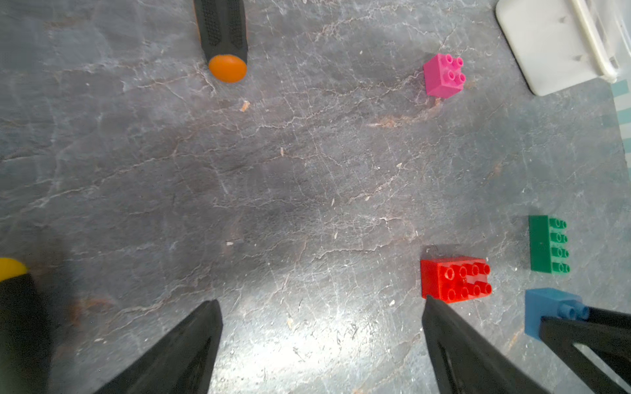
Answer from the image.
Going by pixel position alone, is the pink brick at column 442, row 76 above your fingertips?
yes
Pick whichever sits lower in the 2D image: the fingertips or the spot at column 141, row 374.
the spot at column 141, row 374
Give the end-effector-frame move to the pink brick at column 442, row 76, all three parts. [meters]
right 0.122; up 0.085; forward 0.178
